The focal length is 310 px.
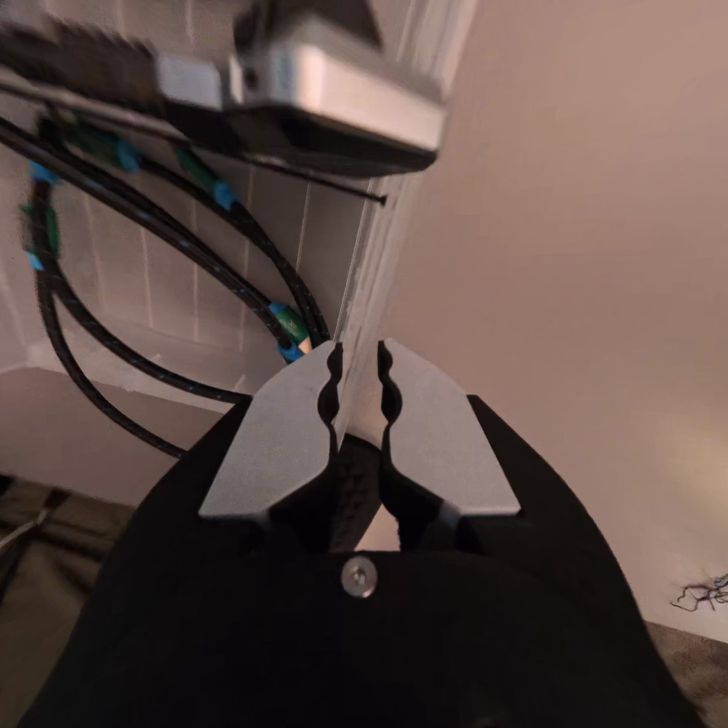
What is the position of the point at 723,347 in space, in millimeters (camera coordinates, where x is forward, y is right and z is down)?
(208, 245, -11)

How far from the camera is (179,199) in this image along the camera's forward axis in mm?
191

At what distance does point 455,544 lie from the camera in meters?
0.064

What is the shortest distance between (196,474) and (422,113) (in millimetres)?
96

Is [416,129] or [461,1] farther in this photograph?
[461,1]

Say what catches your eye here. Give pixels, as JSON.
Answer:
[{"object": "cables", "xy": [178, 240]}, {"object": "clear box", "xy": [366, 275]}]

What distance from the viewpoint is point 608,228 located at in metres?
0.179

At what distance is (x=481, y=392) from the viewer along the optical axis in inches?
9.41

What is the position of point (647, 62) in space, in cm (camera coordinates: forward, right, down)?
(14.3, 13.3, -14.1)

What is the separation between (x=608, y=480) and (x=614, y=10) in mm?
313

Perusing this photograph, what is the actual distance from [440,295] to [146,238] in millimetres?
201

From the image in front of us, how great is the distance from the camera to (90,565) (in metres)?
0.354

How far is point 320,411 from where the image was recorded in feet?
0.305

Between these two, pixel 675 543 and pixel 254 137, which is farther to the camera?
pixel 675 543

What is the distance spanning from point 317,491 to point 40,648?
464 millimetres

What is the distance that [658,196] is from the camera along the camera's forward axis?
169mm

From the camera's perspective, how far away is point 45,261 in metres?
0.158

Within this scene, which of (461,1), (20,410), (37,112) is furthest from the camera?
(20,410)
